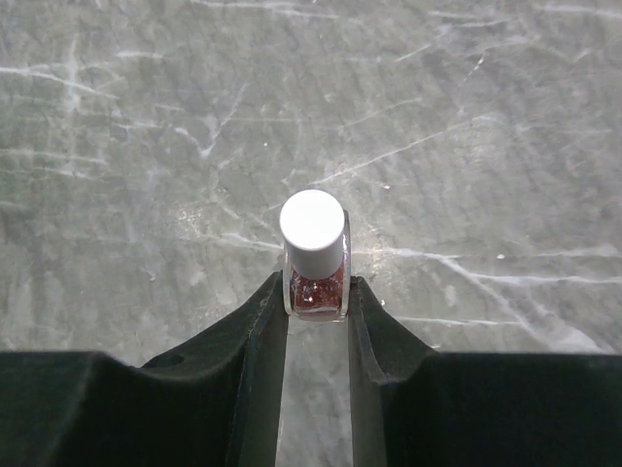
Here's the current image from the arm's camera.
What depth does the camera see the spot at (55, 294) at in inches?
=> 8.4 inches
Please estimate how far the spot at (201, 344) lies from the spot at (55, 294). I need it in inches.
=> 6.4 inches
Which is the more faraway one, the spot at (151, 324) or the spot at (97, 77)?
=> the spot at (97, 77)
